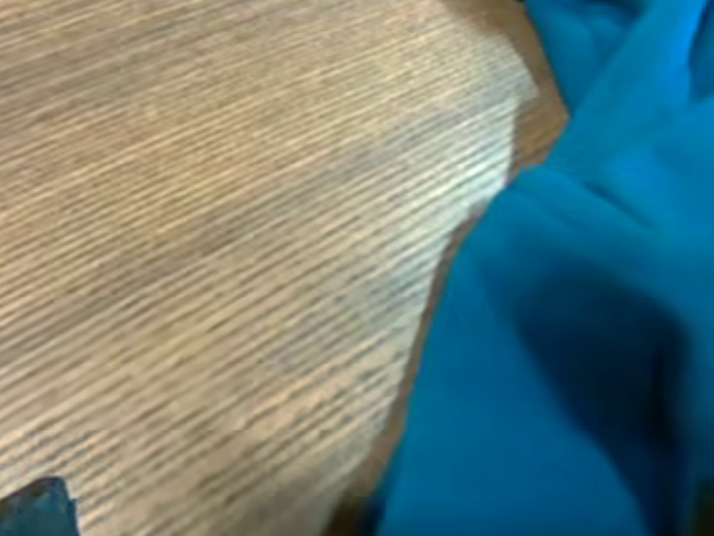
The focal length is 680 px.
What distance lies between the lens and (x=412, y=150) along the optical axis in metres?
0.18

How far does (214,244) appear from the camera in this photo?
0.535 ft

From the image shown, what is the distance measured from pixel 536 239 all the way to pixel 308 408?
0.07 m

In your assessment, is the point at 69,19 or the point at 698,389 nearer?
the point at 698,389

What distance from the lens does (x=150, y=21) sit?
18.3 cm

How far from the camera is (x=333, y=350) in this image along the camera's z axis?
0.522ft

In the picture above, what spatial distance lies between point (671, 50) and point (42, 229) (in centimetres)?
17.1

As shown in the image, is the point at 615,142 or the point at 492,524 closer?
the point at 492,524

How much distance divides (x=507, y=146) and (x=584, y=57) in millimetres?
41

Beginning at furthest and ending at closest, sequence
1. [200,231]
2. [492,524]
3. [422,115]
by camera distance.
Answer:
[422,115] > [200,231] > [492,524]

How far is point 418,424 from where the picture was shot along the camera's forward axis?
0.15m

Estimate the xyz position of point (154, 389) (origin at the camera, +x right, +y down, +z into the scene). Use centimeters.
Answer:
(-4.4, 2.6, 14.7)

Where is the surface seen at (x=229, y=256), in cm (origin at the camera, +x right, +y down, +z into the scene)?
(-3.0, -0.3, 16.3)

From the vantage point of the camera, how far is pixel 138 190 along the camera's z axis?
0.539 feet

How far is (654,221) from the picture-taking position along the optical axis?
163mm

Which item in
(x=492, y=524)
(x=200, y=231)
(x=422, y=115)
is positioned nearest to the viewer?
(x=492, y=524)

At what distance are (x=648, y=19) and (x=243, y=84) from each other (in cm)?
11.8

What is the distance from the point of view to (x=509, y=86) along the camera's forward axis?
202mm

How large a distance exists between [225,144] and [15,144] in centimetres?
4.8

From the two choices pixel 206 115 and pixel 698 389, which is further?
pixel 206 115

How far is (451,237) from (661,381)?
62 millimetres

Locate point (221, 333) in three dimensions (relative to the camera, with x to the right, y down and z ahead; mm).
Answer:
(-31, 15, 155)

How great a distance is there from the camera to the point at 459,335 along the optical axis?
0.523 feet
